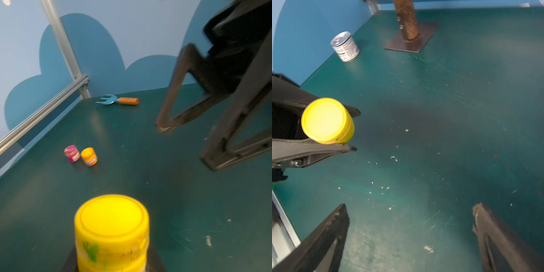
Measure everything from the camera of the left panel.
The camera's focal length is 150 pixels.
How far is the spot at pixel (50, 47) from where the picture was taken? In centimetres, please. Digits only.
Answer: 58.3
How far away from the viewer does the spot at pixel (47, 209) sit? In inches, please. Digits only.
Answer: 11.3
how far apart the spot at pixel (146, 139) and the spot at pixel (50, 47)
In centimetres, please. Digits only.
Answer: 53.0
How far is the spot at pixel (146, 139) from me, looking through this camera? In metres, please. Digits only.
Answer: 0.401
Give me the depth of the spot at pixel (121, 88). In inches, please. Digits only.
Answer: 27.1
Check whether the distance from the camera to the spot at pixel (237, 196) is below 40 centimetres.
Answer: Yes
